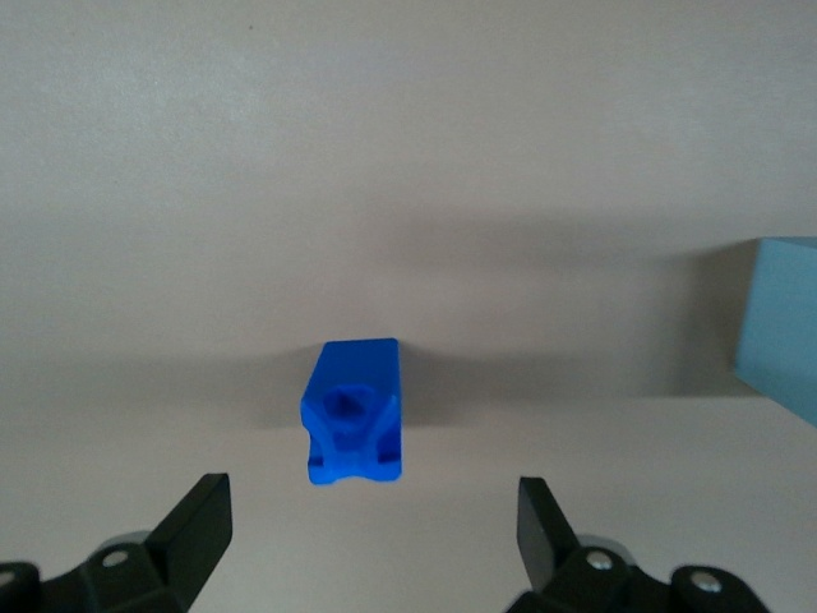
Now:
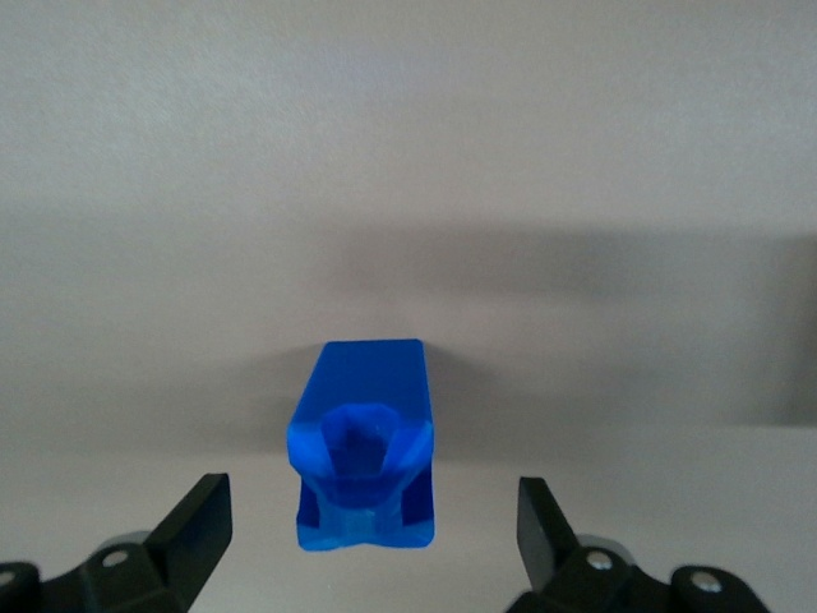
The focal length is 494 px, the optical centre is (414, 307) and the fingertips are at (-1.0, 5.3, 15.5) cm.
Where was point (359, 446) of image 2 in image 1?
[349, 412]
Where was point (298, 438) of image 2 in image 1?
[307, 407]
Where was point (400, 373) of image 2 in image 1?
[379, 363]
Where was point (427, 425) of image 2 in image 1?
[392, 398]
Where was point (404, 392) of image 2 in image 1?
[381, 377]
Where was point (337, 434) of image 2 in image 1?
[334, 405]
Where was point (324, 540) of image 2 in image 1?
[327, 476]
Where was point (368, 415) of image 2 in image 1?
[354, 392]
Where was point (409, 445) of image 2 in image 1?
[381, 411]
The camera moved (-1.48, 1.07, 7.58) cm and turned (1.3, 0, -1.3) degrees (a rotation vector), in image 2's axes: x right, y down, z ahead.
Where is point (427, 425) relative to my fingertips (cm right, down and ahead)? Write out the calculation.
Match in image 1: (392, 398)
Lens distortion: small
Without the rotation = (392, 398) rotated by (-1.3, 0, 1.3) degrees = (390, 409)
Shift in x = 390 - 427 = -37 px
Pixels from centre = 390 - 414 = -24 px
Depth = (focal length · move right - pixels from centre · move ahead) / shift = (494 · (-1.48) - (-24) · 7.58) / (-37) = (-731.12 - (-181.92)) / (-37) = -549.2 / (-37) = 14.8 cm
Right of the camera = (x - centre x) · depth / focal length = (427 - 414) · 14.8 / 494 = 0.4 cm
Down from the camera = (y - centre y) · depth / focal length = (425 - 307) · 14.8 / 494 = 3.5 cm
Offset = (right, down, depth) - fingertips = (0.4, 3.5, 14.8) - (-1.0, 5.3, 15.5) = (1.4, -1.8, -0.7) cm
Between the fingers? no
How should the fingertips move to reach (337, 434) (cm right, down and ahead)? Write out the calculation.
Match in image 1: (334, 405)
Lens distortion: small
Without the rotation = (334, 405) rotated by (-1.3, 0, 1.3) degrees = (331, 415)
Shift in y = 415 - 434 = -19 px
Pixels from centre = 415 - 307 = 108 px
Depth = (focal length · move down - pixels from centre · move ahead) / shift = (494 · 1.07 - 108 · 7.58) / (-19) = (528.58 - 818.64) / (-19) = -290.06 / (-19) = 15.3 cm
Right of the camera = (x - centre x) · depth / focal length = (337 - 414) · 15.3 / 494 = -2.4 cm
Down from the camera = (y - centre y) · depth / focal length = (434 - 307) · 15.3 / 494 = 3.9 cm
Offset = (right, down, depth) - fingertips = (-2.4, 3.9, 15.3) - (-1.0, 5.3, 15.5) = (-1.4, -1.4, -0.2) cm
Between the fingers? maybe
